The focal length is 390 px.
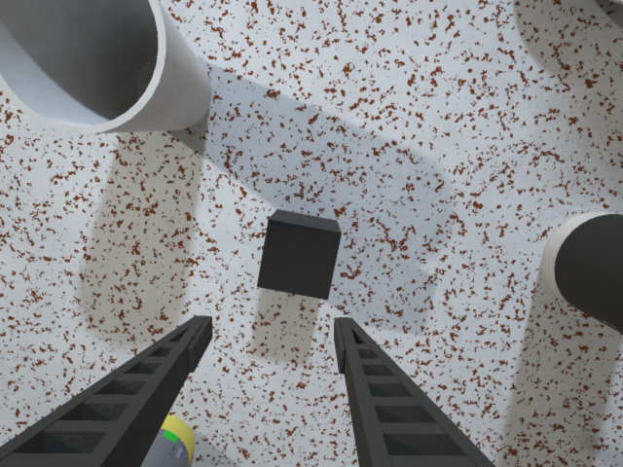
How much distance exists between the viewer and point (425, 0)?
0.782 ft

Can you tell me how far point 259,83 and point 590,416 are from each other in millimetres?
335

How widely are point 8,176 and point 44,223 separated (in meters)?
0.038

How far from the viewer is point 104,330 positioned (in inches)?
10.98

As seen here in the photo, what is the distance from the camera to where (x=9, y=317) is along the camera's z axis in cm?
27.8

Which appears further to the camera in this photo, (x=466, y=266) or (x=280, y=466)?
(x=280, y=466)

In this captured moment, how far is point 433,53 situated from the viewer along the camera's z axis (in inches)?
9.59

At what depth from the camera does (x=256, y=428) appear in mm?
291

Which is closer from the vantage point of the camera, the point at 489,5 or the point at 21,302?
the point at 489,5

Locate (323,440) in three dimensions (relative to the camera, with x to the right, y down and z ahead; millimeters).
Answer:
(9, 156, 292)

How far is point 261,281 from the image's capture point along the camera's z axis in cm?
22.0

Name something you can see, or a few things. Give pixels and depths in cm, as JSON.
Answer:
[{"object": "block", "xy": [299, 254], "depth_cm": 21.7}, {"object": "cup", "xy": [100, 66], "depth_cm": 21.0}]

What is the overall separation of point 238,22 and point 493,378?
0.299 meters

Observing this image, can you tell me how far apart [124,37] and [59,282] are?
6.77 inches

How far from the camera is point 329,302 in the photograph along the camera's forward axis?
27.3cm

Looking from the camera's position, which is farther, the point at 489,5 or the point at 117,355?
the point at 117,355

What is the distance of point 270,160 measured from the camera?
256 millimetres

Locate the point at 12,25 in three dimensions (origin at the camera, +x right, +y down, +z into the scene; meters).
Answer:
(-0.121, -0.084, 0.156)
